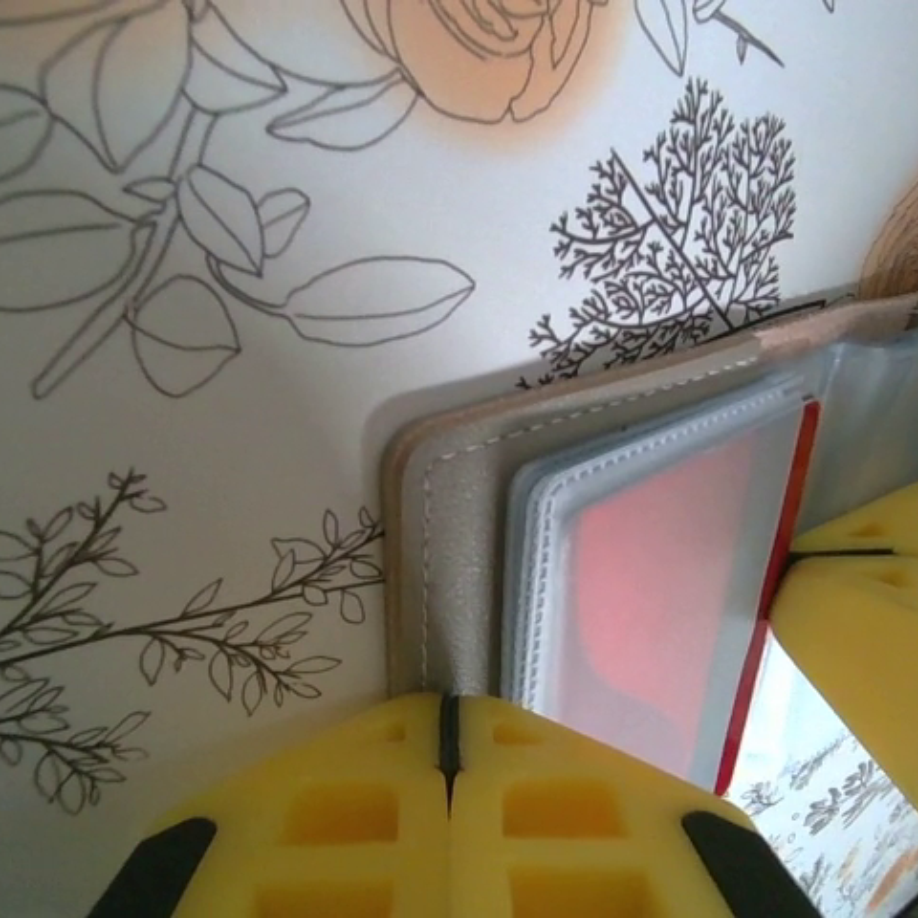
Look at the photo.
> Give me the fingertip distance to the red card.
The distance from the fingertips to the red card is 3.5 centimetres.
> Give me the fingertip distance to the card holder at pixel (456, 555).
The distance from the fingertips to the card holder is 2.6 centimetres.
